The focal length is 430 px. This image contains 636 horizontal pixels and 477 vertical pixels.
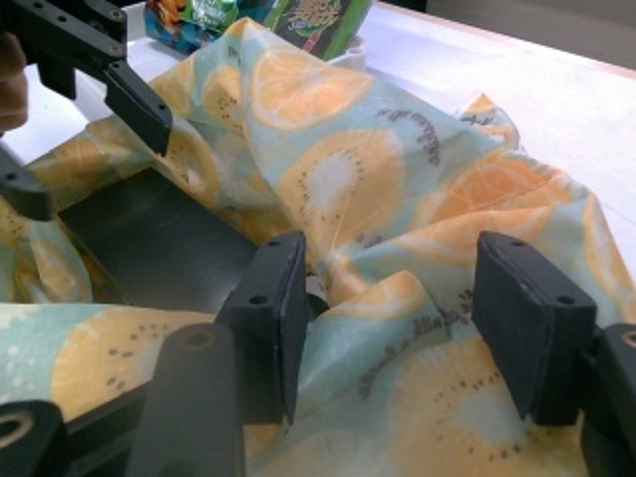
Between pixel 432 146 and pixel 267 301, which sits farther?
pixel 432 146

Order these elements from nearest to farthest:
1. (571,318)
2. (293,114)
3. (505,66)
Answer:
(571,318) → (293,114) → (505,66)

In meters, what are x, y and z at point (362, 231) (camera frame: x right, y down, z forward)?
(0.015, -0.002, 0.147)

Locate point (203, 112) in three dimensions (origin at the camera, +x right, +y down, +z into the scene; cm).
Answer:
(-5.6, -6.2, 21.7)

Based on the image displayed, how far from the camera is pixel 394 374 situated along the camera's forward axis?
4.40 inches

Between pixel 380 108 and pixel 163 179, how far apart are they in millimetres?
127

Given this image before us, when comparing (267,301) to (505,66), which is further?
(505,66)

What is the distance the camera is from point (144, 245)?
20.4 centimetres

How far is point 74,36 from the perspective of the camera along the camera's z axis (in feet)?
0.636

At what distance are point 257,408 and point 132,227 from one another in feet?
0.527

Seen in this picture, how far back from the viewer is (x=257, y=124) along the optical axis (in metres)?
0.180

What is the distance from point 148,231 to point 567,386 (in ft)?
0.615

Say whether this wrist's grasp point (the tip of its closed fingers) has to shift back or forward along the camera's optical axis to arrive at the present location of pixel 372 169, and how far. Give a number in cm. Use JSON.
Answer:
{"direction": "forward", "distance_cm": 3.9}

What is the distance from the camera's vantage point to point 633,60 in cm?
120.0

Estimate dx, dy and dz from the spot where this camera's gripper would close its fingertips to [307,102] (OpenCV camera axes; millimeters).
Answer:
(-22, -61, 62)

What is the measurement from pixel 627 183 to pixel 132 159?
0.290m

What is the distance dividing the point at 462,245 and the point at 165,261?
136mm

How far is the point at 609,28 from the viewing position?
1.211 m

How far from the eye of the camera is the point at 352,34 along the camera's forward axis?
0.363m

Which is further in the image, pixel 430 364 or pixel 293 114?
pixel 293 114

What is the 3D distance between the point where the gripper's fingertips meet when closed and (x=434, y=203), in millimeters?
40

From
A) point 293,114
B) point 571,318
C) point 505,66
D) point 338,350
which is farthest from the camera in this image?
point 505,66

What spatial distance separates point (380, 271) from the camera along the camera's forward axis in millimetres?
119

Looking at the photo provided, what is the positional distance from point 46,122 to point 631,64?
1.483 metres

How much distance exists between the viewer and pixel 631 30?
1169 millimetres

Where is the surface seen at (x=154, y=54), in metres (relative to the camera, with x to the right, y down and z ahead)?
(-0.181, -0.205, 0.494)

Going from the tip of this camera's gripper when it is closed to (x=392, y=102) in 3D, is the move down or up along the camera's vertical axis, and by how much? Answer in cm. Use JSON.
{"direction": "up", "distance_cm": 5.7}
